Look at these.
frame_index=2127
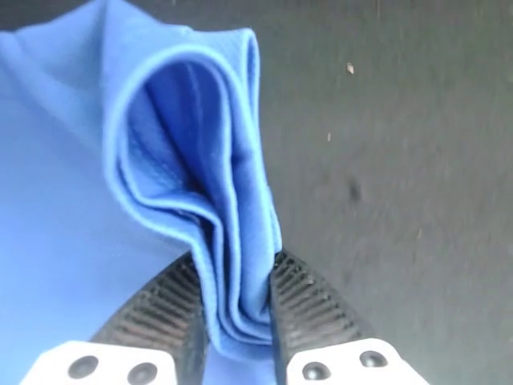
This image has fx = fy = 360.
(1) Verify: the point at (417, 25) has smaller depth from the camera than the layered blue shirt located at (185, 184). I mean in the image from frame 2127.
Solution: no
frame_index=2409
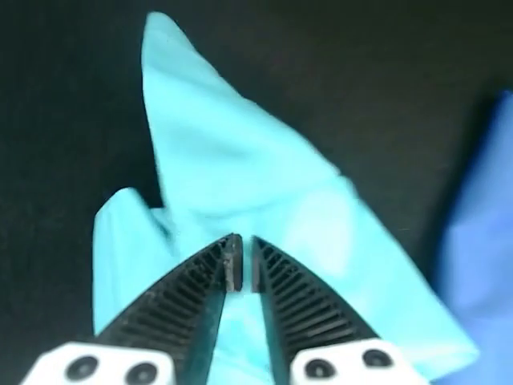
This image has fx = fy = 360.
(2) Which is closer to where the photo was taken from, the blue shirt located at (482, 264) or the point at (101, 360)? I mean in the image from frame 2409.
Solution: Of the point at (101, 360) and the blue shirt located at (482, 264), the one nearer the lens is the point at (101, 360).
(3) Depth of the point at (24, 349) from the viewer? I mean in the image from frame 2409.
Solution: The point at (24, 349) is at a depth of 8 inches.
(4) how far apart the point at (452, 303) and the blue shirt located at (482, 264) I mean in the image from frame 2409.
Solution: Straight-line distance, the point at (452, 303) to the blue shirt located at (482, 264): 1 inch.
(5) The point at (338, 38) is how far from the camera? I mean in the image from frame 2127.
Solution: Measured from the camera, the point at (338, 38) is 7 inches away.
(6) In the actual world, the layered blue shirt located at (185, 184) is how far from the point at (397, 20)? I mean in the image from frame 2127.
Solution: A straight line from the layered blue shirt located at (185, 184) to the point at (397, 20) would be 5 inches long.
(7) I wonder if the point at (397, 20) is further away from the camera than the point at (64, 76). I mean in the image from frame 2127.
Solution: yes
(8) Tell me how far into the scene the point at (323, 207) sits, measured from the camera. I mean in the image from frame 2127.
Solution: The photo places the point at (323, 207) at a depth of 6 inches.
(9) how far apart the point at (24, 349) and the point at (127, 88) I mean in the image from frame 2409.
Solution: The straight-line distance between the point at (24, 349) and the point at (127, 88) is 6 inches.
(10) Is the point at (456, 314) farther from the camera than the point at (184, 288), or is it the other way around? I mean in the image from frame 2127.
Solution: Of the point at (456, 314) and the point at (184, 288), the one with the larger depth is the point at (456, 314).
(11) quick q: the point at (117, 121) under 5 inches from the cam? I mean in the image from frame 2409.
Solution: no
